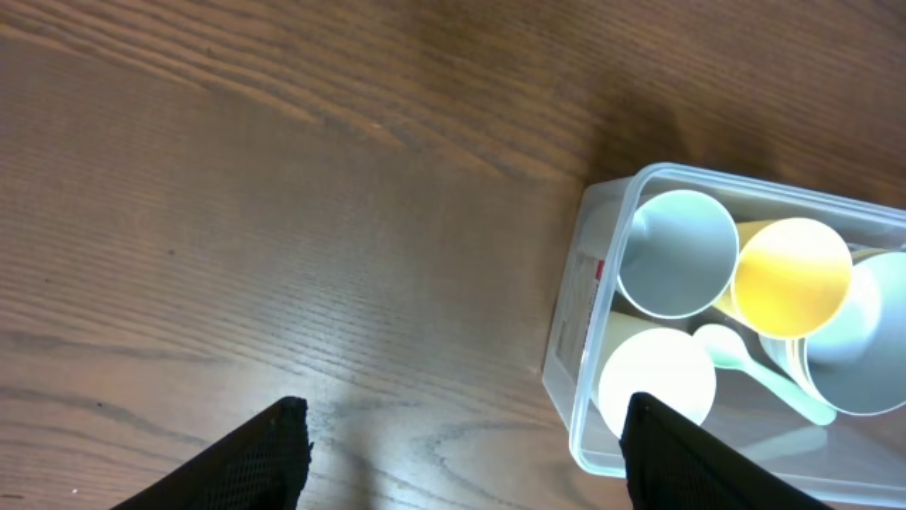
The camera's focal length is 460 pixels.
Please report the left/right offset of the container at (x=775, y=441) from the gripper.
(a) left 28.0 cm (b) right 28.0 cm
(b)
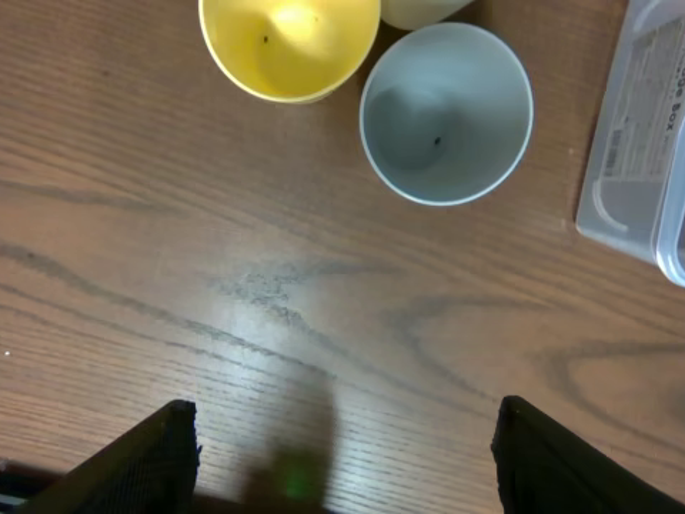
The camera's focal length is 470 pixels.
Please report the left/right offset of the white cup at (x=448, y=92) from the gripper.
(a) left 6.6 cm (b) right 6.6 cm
(b)
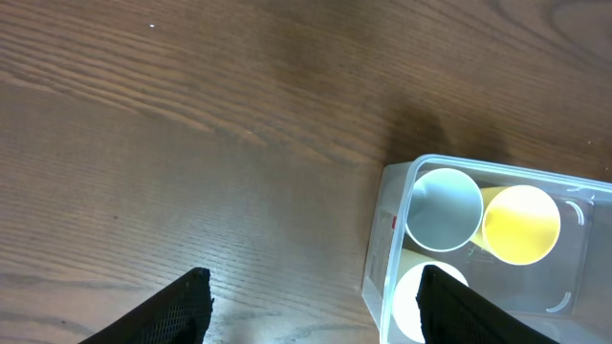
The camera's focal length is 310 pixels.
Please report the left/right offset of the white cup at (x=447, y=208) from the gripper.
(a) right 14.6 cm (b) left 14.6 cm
(a)
